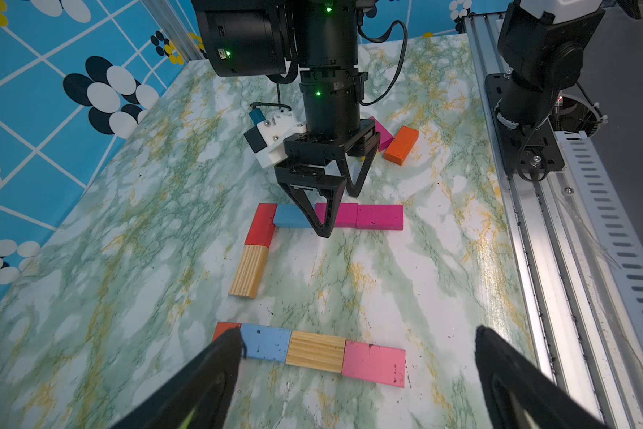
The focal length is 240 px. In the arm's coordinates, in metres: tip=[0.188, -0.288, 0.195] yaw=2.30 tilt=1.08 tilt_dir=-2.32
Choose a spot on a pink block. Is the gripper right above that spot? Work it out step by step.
Pink block: pixel (374, 363)
Going straight down, the gripper lands at: (382, 364)
Offset right in the image ~ -0.008 m
Offset up in the image ~ 0.000 m
Image right, in the arm's axes = (cos(yaw), sin(yaw)) = (cos(2.30), sin(2.30)) = (-0.666, 0.746)
Image up, in the arm's axes = (-sin(yaw), cos(yaw)) = (-0.746, -0.666)
Move = offset right * image right + offset up * image up = -0.008 * (-0.666, 0.746) + 0.000 * (-0.746, -0.666) = (0.005, -0.006) m
Target = tip + move = (0.188, -0.288) + (0.005, -0.006) = (0.193, -0.294) m
Length of the move = sqrt(0.005**2 + (-0.006)**2) = 0.008 m
Lined up (within 0.02 m)? 0.008 < 0.02, so yes
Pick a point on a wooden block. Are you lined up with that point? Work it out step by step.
Wooden block: pixel (316, 351)
Going straight down, the gripper lands at: (382, 364)
Offset right in the image ~ -0.066 m
Offset up in the image ~ 0.010 m
Image right, in the arm's axes = (cos(yaw), sin(yaw)) = (cos(2.30), sin(2.30)) = (-0.666, 0.746)
Image up, in the arm's axes = (-sin(yaw), cos(yaw)) = (-0.746, -0.666)
Move = offset right * image right + offset up * image up = -0.066 * (-0.666, 0.746) + 0.010 * (-0.746, -0.666) = (0.036, -0.056) m
Target = tip + move = (0.188, -0.288) + (0.036, -0.056) = (0.224, -0.344) m
Length of the move = sqrt(0.036**2 + (-0.056)**2) = 0.067 m
Lined up (within 0.02 m)? 0.067 >= 0.02, so no
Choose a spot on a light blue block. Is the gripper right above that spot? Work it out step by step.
Light blue block: pixel (266, 340)
Going straight down, the gripper lands at: (382, 364)
Offset right in the image ~ -0.122 m
Offset up in the image ~ 0.021 m
Image right, in the arm's axes = (cos(yaw), sin(yaw)) = (cos(2.30), sin(2.30)) = (-0.666, 0.746)
Image up, in the arm's axes = (-sin(yaw), cos(yaw)) = (-0.746, -0.666)
Move = offset right * image right + offset up * image up = -0.122 * (-0.666, 0.746) + 0.021 * (-0.746, -0.666) = (0.066, -0.105) m
Target = tip + move = (0.188, -0.288) + (0.066, -0.105) = (0.254, -0.393) m
Length of the move = sqrt(0.066**2 + (-0.105)**2) = 0.124 m
Lined up (within 0.02 m)? 0.124 >= 0.02, so no
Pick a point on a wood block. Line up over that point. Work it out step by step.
Wood block: pixel (405, 139)
Going straight down, the gripper lands at: (382, 364)
Offset right in the image ~ 0.055 m
Offset up in the image ~ 0.275 m
Image right, in the arm's axes = (cos(yaw), sin(yaw)) = (cos(2.30), sin(2.30)) = (-0.666, 0.746)
Image up, in the arm's axes = (-sin(yaw), cos(yaw)) = (-0.746, -0.666)
Move = offset right * image right + offset up * image up = 0.055 * (-0.666, 0.746) + 0.275 * (-0.746, -0.666) = (-0.242, -0.142) m
Target = tip + move = (0.188, -0.288) + (-0.242, -0.142) = (-0.054, -0.430) m
Length of the move = sqrt((-0.242)**2 + (-0.142)**2) = 0.281 m
Lined up already (within 0.02 m)? 0.281 >= 0.02, so no
